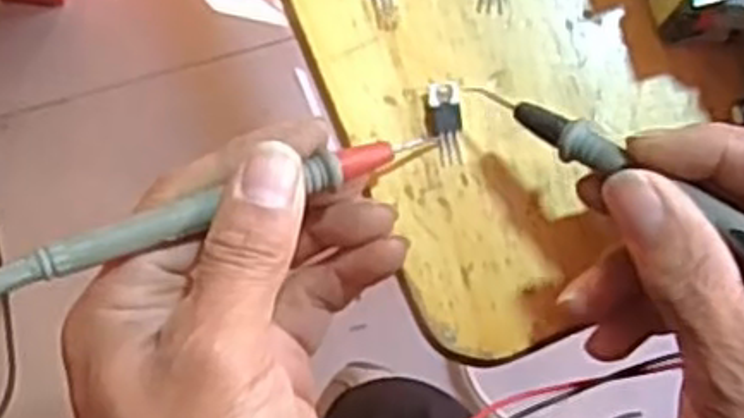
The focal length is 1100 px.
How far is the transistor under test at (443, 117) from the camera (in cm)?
35.9
